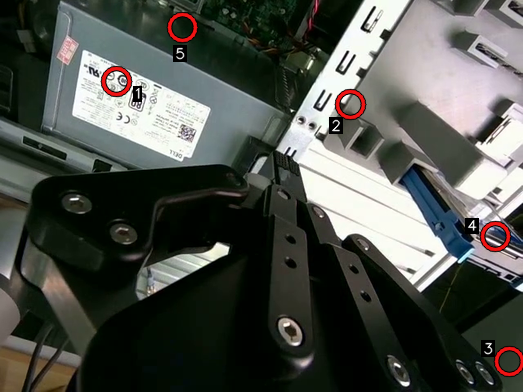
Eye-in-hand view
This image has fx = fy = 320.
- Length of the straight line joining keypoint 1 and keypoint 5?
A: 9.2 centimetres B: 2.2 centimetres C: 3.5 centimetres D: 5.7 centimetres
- A
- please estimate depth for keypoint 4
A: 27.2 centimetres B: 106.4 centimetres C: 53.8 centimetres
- A
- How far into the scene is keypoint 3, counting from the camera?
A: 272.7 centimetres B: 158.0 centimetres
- B
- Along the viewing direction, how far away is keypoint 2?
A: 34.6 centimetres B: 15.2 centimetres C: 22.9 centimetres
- A
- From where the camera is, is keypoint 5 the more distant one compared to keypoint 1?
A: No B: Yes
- B
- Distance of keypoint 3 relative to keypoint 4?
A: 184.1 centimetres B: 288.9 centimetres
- A
